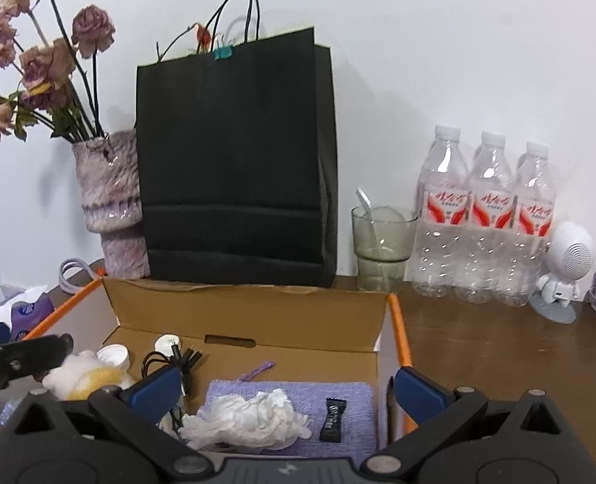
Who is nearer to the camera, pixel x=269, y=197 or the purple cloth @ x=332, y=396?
purple cloth @ x=332, y=396
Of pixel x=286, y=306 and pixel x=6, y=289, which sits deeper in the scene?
pixel x=6, y=289
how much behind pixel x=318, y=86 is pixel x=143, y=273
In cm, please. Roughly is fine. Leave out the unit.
18
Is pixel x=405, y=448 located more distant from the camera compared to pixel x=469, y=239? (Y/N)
N.
